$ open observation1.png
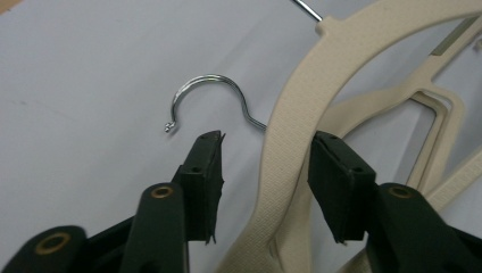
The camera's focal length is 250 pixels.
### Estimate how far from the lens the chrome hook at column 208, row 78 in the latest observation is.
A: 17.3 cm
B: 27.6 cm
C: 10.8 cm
A

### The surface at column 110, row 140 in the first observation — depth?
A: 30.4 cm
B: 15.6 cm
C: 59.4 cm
B

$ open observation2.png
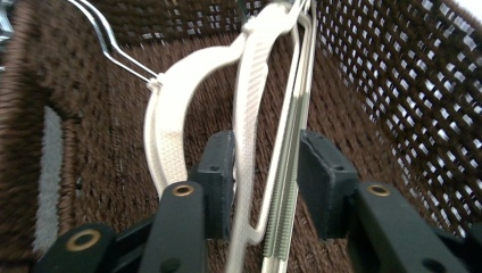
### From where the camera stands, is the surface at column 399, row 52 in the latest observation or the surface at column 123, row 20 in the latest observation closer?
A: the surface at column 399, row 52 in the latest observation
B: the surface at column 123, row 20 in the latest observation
A

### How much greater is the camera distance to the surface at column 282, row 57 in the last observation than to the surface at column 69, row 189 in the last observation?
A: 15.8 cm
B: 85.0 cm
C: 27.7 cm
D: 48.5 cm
A

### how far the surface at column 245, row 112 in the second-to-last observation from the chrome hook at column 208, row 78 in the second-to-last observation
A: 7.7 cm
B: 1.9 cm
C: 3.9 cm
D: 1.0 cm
C

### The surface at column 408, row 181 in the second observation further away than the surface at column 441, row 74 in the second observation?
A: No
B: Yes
B

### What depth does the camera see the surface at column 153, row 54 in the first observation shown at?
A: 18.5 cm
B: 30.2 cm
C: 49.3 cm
A

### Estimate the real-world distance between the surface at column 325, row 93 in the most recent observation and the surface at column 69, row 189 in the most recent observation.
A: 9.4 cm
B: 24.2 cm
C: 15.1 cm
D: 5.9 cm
B

